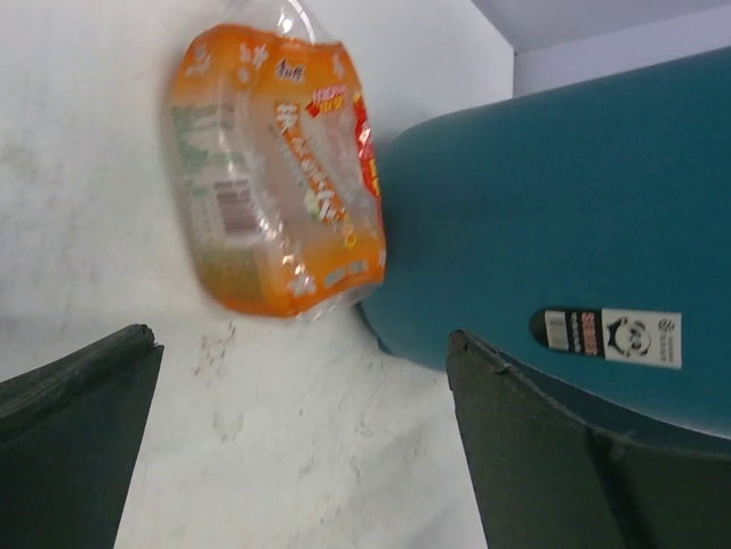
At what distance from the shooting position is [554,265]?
268mm

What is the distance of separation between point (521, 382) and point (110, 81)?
0.719ft

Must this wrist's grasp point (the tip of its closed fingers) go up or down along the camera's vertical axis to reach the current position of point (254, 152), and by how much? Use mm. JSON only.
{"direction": "up", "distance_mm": 76}

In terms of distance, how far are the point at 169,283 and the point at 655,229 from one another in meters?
0.24

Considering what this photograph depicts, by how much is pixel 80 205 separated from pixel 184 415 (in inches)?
4.82

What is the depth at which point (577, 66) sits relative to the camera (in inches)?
27.78

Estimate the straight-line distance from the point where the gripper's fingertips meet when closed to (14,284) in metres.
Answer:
0.13

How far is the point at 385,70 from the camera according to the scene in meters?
0.42

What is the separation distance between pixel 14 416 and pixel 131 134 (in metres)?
0.19

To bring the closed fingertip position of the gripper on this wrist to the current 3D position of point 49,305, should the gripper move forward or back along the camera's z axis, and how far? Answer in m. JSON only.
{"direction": "forward", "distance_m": 0.050}

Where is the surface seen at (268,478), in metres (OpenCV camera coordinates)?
(-0.064, 0.133, 0.316)

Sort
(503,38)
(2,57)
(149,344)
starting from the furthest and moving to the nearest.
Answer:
(503,38), (2,57), (149,344)

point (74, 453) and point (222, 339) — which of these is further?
point (222, 339)

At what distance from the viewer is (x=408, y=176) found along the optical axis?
0.33m

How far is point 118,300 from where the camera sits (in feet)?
0.74

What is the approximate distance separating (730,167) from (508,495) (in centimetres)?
20.0

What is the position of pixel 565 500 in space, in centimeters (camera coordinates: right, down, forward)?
(3.1, 3.5, 8.0)

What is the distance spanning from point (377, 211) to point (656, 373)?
6.62 inches

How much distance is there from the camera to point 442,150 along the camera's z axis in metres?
0.33

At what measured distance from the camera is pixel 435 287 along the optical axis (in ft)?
1.03

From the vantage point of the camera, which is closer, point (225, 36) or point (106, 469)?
point (106, 469)

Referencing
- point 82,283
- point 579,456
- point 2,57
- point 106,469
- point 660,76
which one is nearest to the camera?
point 579,456

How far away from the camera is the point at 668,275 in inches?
9.41

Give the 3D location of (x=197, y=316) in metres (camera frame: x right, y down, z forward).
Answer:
(-0.093, 0.023, 0.264)

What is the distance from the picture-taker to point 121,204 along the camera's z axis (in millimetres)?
225

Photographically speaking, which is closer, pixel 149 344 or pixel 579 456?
pixel 579 456

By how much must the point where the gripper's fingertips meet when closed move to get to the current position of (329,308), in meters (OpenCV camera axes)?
(0.000, -0.001, 0.119)
